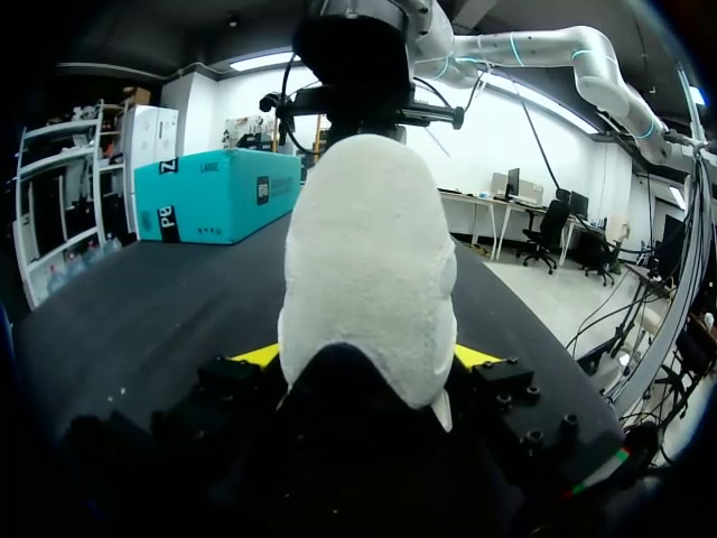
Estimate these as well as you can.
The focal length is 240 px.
Measured from the camera, the surface at (482, 102) is 241.9 centimeters away.
Of the two, the surface at (382, 179) and the surface at (431, 114), the farther is the surface at (431, 114).
Along the camera's viewing axis, the surface at (255, 147) is 239.6 centimeters out.
